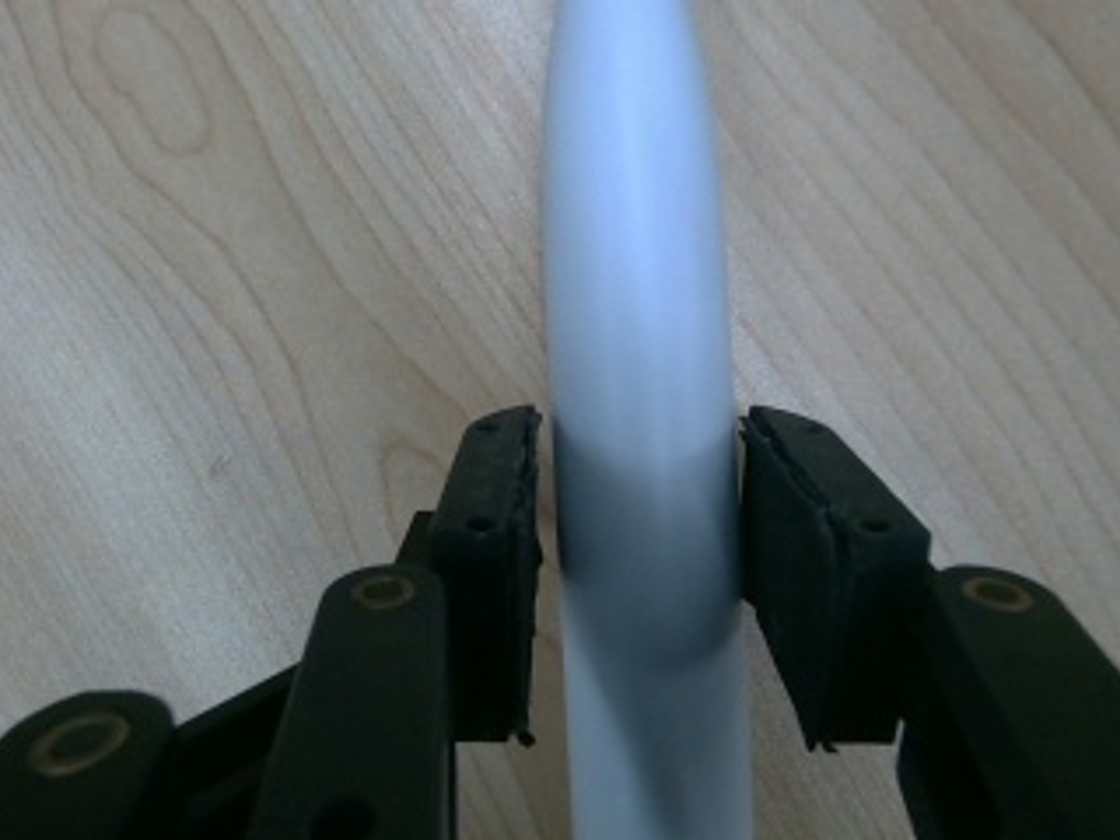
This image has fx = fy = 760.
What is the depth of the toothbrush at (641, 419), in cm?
8.9
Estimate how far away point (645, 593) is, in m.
0.089
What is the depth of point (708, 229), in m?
0.090
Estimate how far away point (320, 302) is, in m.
0.117
